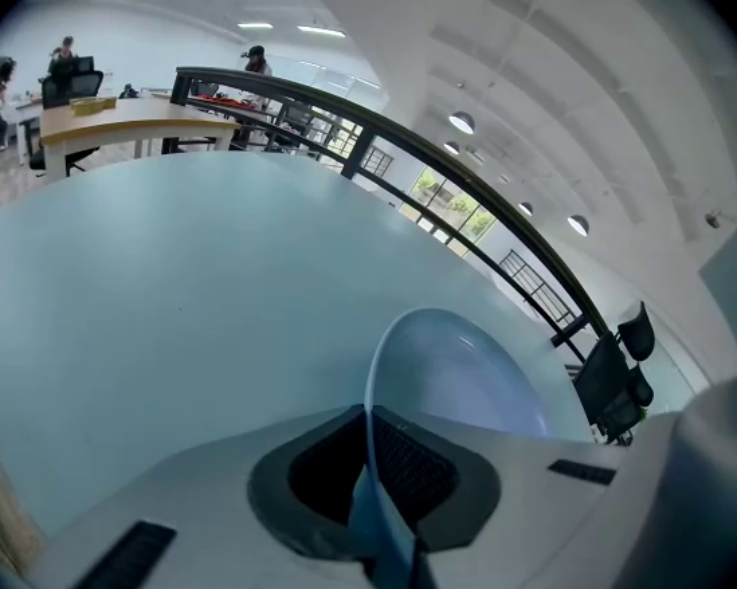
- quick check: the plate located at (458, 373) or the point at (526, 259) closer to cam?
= plate located at (458, 373)
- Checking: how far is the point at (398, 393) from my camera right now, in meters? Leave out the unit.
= 0.137
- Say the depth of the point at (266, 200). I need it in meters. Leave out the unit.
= 0.255
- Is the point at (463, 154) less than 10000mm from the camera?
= yep
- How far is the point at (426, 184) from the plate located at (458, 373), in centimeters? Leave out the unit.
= 701.0
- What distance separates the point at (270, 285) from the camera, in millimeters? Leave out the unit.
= 156
